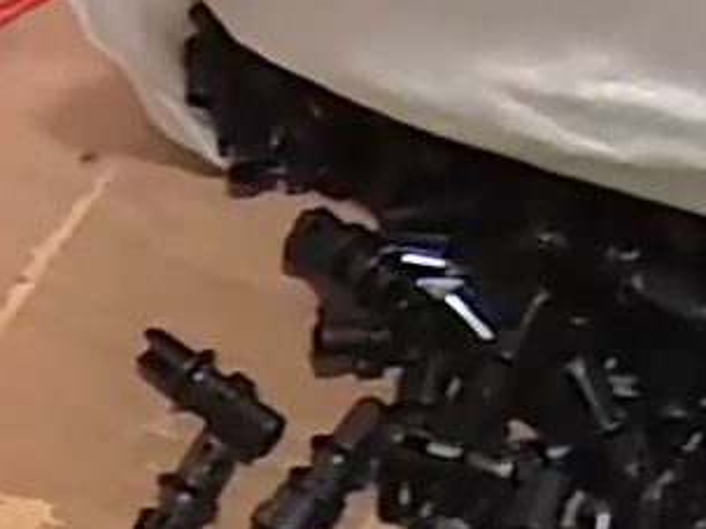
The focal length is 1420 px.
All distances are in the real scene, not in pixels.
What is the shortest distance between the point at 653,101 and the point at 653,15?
0.089 feet

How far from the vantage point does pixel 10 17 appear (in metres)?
0.687

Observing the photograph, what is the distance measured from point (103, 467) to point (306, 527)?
8.6 centimetres

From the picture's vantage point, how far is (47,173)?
0.627 metres

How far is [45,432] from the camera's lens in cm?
54.4

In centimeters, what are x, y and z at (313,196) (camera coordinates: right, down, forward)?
(-1.8, -2.9, 62.2)

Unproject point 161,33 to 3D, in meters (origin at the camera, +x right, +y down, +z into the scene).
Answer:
(-0.081, -0.096, 0.602)

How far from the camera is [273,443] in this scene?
1.770ft

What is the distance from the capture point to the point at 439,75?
515 millimetres

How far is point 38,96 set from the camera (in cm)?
65.7

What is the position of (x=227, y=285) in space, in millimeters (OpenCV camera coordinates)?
(-53, 9, 593)

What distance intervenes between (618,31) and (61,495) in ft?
0.842

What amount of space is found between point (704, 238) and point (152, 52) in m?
0.233

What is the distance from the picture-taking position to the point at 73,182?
0.624 metres

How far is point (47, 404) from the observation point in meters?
0.552

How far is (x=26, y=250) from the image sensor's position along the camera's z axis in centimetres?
60.0
